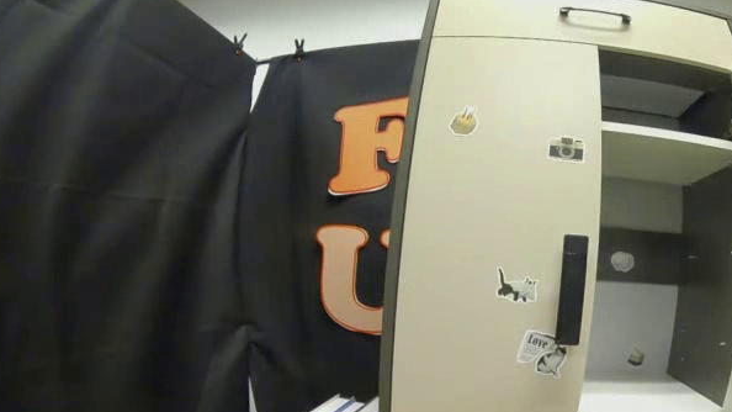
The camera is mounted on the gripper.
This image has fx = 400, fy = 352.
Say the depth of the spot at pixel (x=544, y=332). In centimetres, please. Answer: About 43.1 centimetres
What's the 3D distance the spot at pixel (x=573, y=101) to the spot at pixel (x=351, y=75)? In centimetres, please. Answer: About 88.5 centimetres
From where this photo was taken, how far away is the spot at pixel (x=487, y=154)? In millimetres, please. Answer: About 507 millimetres
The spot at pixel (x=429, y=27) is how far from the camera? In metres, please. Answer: About 0.591 metres
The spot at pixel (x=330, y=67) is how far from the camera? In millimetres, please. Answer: About 1278 millimetres
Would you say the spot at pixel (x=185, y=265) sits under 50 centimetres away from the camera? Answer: No
